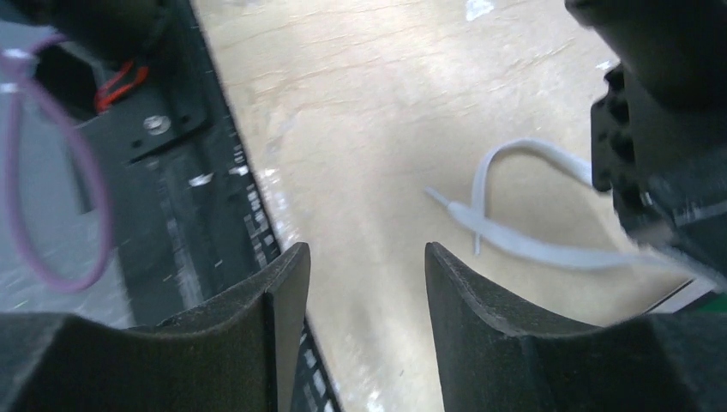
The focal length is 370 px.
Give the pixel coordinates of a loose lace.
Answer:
[514,245]

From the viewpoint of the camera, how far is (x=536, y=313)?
7.8cm

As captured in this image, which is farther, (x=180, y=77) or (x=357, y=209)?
(x=180, y=77)

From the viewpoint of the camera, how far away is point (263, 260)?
0.781 feet

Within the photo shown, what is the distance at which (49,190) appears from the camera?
0.274 meters

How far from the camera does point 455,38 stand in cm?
23.7

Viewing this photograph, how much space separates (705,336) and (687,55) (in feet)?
0.244

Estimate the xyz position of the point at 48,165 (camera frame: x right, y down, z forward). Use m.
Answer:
(-0.244, -0.036, 0.278)

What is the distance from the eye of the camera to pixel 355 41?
0.823ft

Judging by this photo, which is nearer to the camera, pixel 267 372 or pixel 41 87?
pixel 267 372

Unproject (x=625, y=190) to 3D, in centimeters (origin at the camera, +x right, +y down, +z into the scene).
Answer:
(6.5, -0.6, 9.4)

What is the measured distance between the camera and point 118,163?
0.264 metres

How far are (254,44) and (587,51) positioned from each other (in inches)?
8.65

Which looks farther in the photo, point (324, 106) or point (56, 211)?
point (56, 211)

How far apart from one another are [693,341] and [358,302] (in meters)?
0.200

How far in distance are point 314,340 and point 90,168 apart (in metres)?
0.207

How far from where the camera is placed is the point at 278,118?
9.99 inches

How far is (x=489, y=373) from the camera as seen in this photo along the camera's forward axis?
0.226 ft
